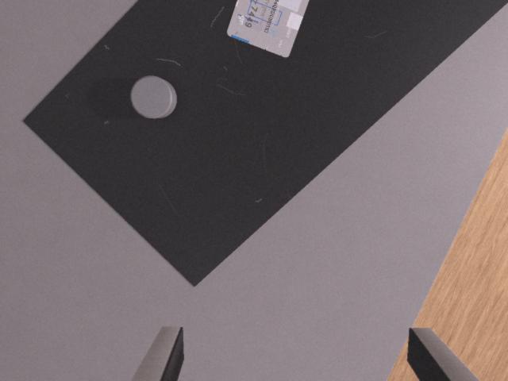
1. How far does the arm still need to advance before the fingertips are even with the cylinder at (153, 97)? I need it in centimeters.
21.8 centimeters
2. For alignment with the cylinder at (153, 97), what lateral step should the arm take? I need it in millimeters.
left by 92 millimeters
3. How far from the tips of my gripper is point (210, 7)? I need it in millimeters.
288 millimeters
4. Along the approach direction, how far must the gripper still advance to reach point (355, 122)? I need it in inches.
9.7 inches
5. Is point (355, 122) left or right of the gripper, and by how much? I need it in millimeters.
right by 73 millimeters
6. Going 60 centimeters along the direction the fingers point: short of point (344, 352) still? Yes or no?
no
